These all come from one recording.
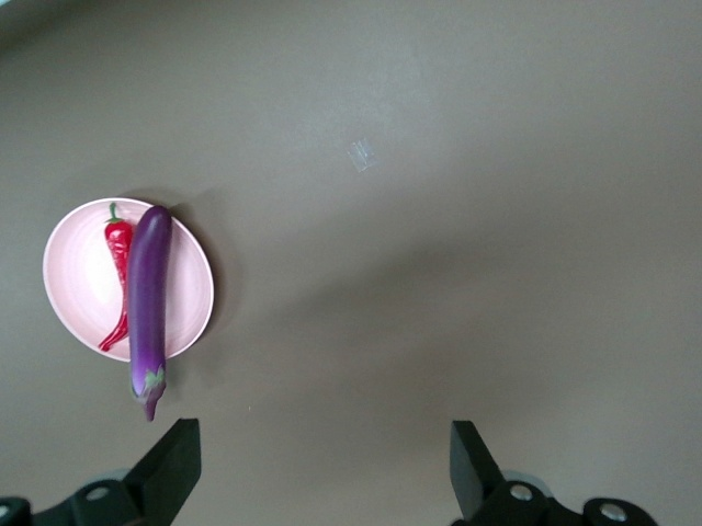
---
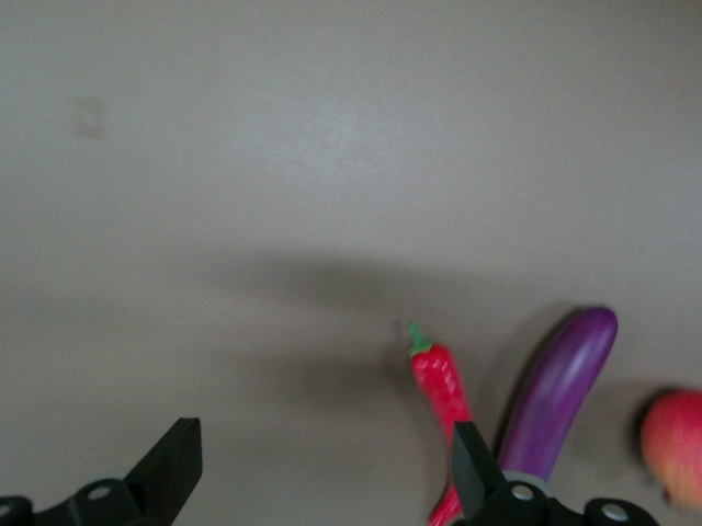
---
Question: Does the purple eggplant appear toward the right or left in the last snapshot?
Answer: Right

